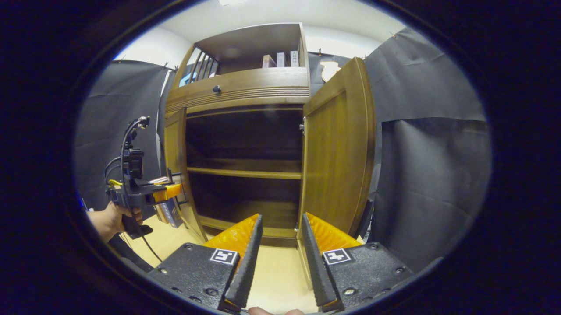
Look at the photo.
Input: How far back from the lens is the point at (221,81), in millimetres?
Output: 381mm.
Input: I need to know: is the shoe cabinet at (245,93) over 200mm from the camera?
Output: Yes.
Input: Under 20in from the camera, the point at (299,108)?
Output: Yes.
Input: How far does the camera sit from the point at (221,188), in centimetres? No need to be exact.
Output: 85cm.
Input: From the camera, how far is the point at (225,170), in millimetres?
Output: 475mm.
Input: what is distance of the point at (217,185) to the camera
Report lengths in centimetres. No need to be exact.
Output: 84cm.
